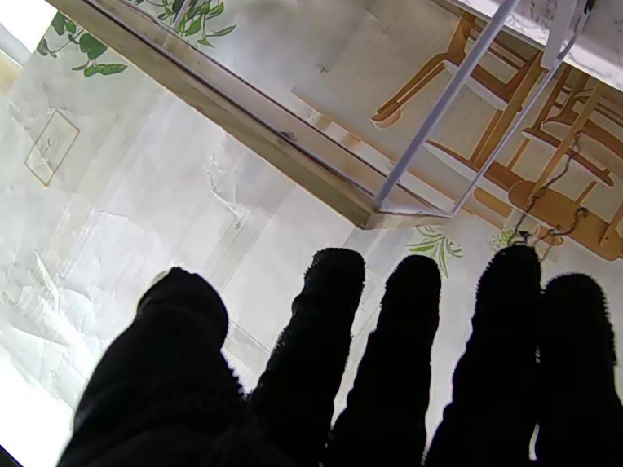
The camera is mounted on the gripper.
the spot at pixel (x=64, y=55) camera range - 91.5 centimetres
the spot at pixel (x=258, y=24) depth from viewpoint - 77.5 centimetres
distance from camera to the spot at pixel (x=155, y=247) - 79.0 centimetres
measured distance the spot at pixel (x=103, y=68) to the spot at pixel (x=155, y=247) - 36.5 centimetres
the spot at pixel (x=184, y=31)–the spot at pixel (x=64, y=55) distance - 27.6 centimetres
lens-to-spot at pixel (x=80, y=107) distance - 88.3 centimetres
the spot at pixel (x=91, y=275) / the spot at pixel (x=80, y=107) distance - 31.8 centimetres
